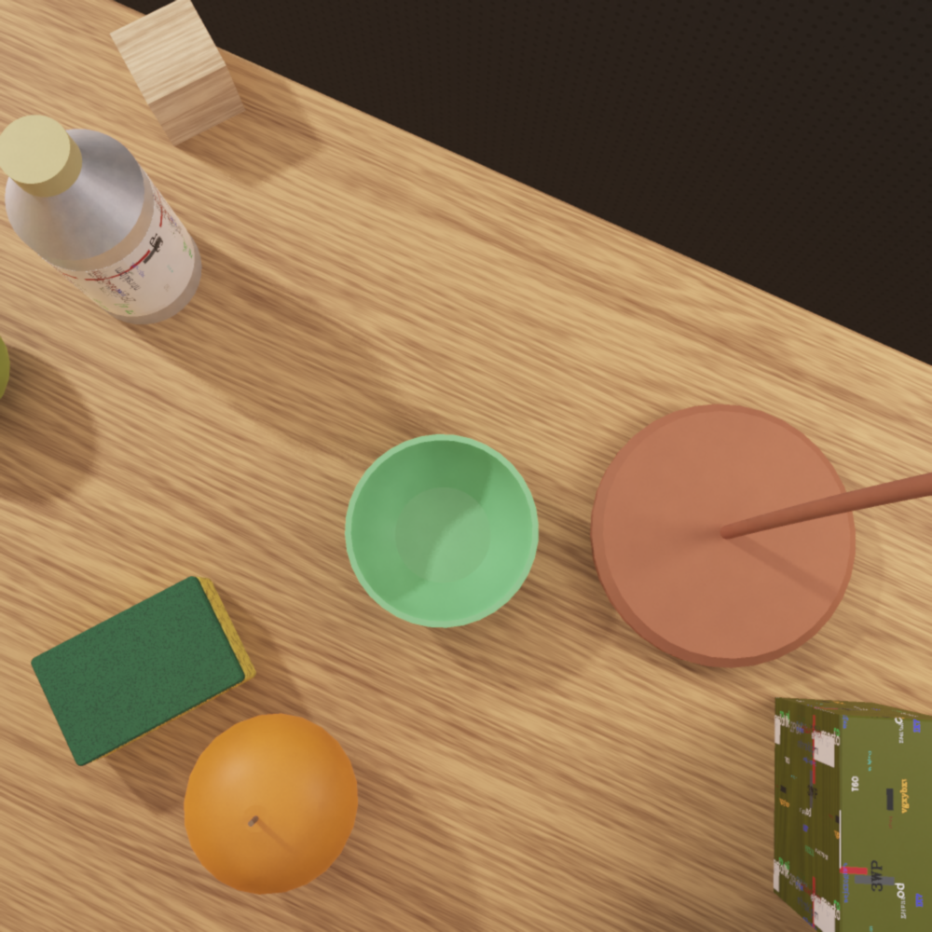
The Euclidean distance from the spot at pixel (307, 357) to the sponge at (142, 668) measures 18 centimeters.
The z-distance from the camera to the spot at pixel (793, 754) is 47 centimeters.
In this image, the block at (178, 71) is behind the bottle at (98, 219) by roughly 8 centimeters.
Measured in 3D, the distance from the spot at pixel (761, 126) to the spot at pixel (793, 754) is 68 centimeters.
The depth at the sponge at (142, 668) is 47 centimeters.
Looking through the camera, the spot at pixel (357, 840) is about 49 centimeters away.
